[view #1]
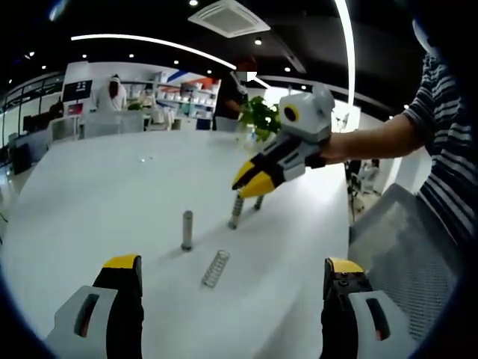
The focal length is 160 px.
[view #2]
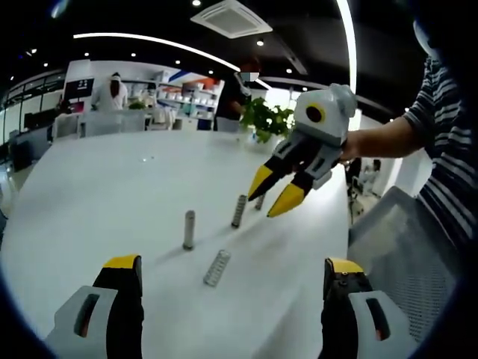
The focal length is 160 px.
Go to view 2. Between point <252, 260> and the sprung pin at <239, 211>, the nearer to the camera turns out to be point <252, 260>.
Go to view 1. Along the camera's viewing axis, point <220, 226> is 0.8 feet out.
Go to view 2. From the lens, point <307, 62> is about 9.7 feet away.
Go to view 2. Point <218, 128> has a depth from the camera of 4.8 feet.
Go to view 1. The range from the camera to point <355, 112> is 11.4 feet.
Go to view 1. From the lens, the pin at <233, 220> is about 0.8 feet away.
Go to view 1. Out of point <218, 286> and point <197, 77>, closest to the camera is point <218, 286>.
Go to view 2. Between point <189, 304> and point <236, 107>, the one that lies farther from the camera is point <236, 107>.
